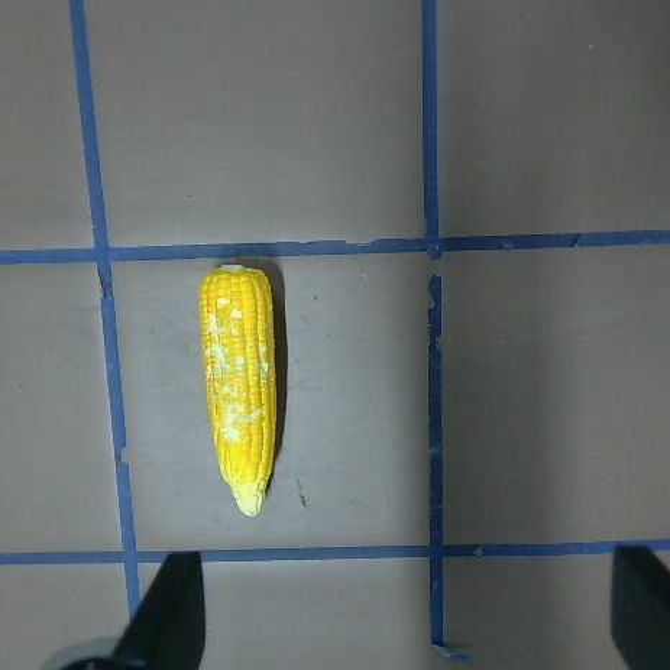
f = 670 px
| the corn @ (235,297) distance from fingertips | 30 centimeters |
